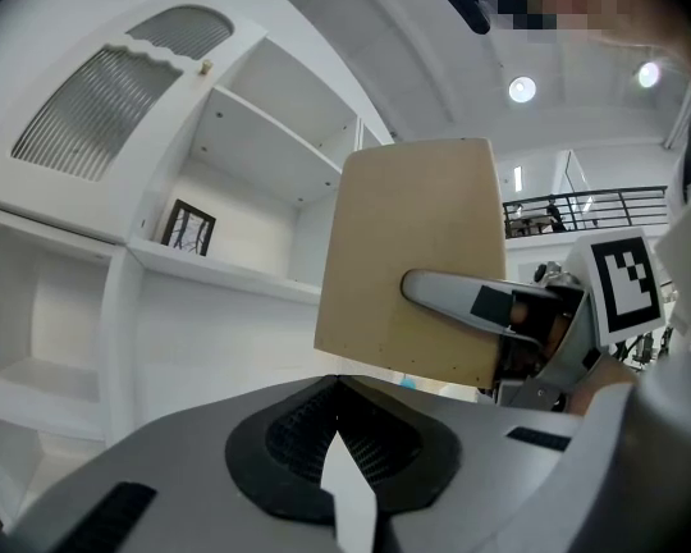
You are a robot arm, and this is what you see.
(1) Between the spot at (384, 309) and the spot at (321, 330), which is nearer the lens?
Solution: spot at (384, 309)
(2) Between the spot at (470, 186) and the spot at (198, 201), which is nearer the lens?
Solution: spot at (470, 186)
(3) Between the spot at (375, 247) and the spot at (443, 408), which is nearer the lens?
Solution: spot at (443, 408)
(4) I want to know how far the spot at (384, 309) is from the spot at (321, 330). Report lengths in centimetres. Leave out the unit.
Solution: 6.7
(5) Compute the depth of the spot at (374, 280) in camera coordinates. Report lengths in centimetres. Leave out the unit.
Solution: 16.7
(6) Using depth, how far is the spot at (375, 247) from the spot at (374, 280), in centimetres? Leave out the unit.
Solution: 3.0
